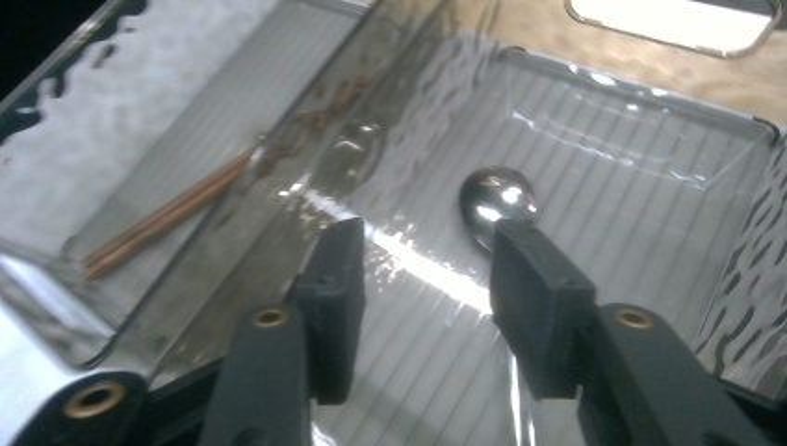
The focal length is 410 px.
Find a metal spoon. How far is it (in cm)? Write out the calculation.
Position in the image: (498, 201)
Edge pixels: (467, 224), (526, 179)
Apparent size = √((526 - 467)² + (224 - 179)²) = 74 px
Actual size ≈ 3.9 cm
Distance = focal length × actual size / apparent size = 410 × 3.9 / 74 = 21.6 cm
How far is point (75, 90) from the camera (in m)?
0.224
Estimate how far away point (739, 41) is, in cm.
17.9
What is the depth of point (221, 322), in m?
0.143
